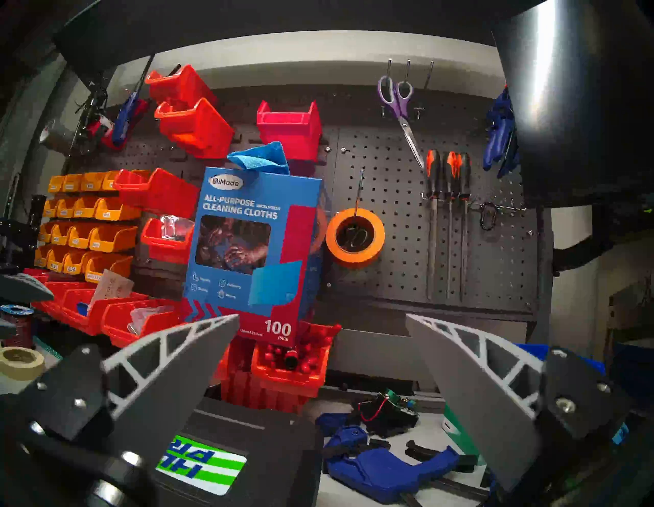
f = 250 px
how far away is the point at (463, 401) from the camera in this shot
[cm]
Roughly 7.1 cm.
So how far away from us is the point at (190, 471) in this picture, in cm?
That's 13.2 cm.
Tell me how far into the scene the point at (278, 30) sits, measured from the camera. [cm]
59.8 cm, roughly.
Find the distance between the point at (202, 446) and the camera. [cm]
Approximately 15.9 cm.
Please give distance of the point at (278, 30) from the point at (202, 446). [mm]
roughly 875 mm
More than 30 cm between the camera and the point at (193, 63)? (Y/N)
Y
